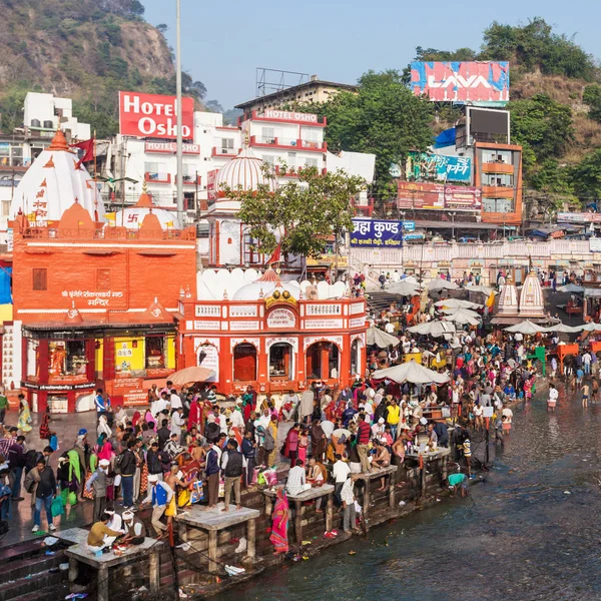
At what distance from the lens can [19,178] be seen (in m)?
64.1

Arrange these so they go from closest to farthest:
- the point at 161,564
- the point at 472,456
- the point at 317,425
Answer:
the point at 161,564
the point at 317,425
the point at 472,456

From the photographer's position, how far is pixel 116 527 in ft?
51.6

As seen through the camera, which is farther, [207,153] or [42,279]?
[207,153]

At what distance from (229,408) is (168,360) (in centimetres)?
555

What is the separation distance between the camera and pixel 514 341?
40.9 meters

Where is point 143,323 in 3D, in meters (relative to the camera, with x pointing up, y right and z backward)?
(-0.81, -5.67, -30.25)

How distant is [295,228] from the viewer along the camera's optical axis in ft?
128

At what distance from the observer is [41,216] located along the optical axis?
1329 inches

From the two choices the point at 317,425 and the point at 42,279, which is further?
the point at 42,279

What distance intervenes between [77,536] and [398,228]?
130ft

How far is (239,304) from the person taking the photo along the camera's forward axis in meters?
29.7

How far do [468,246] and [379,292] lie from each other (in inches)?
446

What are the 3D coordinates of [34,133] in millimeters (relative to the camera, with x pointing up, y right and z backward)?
(14037, -22384, -70438)

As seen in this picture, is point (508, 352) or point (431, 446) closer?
point (431, 446)

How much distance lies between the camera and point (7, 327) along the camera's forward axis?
29594 mm

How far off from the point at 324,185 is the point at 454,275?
17.4m

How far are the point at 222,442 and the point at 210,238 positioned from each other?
24.3 meters

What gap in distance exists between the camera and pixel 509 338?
40500mm

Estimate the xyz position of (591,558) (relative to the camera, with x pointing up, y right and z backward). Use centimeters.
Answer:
(-577, 651, -1873)

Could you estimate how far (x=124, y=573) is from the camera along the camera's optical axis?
1567 cm

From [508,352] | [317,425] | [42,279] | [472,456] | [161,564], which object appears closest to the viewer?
[161,564]

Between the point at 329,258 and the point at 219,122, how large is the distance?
93.1ft
